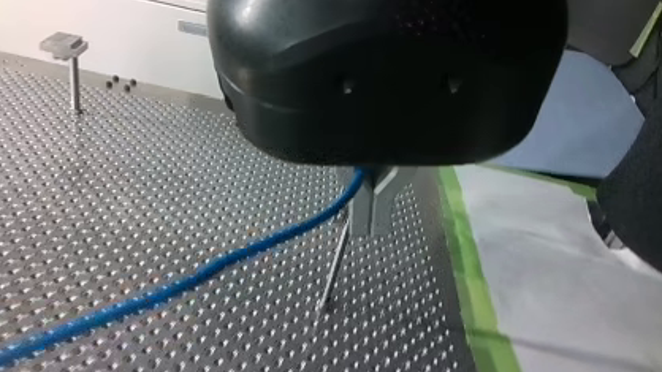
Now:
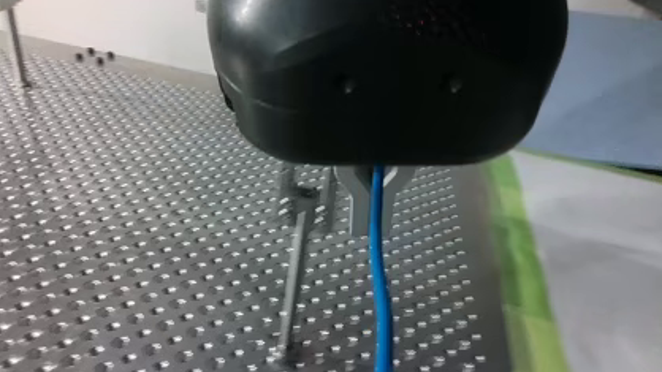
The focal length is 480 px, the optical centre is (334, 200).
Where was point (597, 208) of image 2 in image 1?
[514, 204]
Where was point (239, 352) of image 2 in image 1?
[298, 303]
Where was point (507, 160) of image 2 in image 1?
[452, 170]
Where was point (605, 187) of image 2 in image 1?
[521, 188]
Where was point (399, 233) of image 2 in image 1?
[382, 226]
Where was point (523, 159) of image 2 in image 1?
[463, 169]
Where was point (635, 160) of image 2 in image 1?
[543, 166]
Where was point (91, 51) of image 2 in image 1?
[116, 78]
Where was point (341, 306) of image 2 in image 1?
[353, 275]
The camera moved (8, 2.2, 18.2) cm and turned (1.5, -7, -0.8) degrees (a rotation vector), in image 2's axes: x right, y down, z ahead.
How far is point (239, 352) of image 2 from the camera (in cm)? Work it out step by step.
In image 1: (298, 303)
Lens distortion: small
Corrected for the turn = (298, 303) rotated by (-1.5, 7, 0.8) degrees = (355, 316)
Parallax in x = 355 − 239 = 116 px
Pixels from centre = 355 − 334 = 21 px
Depth = (focal length × move right − pixels from centre × move ahead) ÷ parallax = (480 × 8 − 21 × 18.2) ÷ 116 = (3840 − 382.2) ÷ 116 = 3457.8 ÷ 116 = 29.8 cm
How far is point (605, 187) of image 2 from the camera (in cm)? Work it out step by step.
In image 1: (521, 188)
Lens distortion: small
Corrected for the turn = (521, 188) rotated by (-1.5, 7, 0.8) degrees = (592, 203)
Parallax in y = 203 − 187 = 16 px
Pixels from centre = 203 − 200 = 3 px
Depth = (focal length × move down − pixels from centre × move ahead) ÷ parallax = (480 × 2.2 − 3 × 18.2) ÷ 16 = (1056 − 54.6) ÷ 16 = 1001.4 ÷ 16 = 62.6 cm
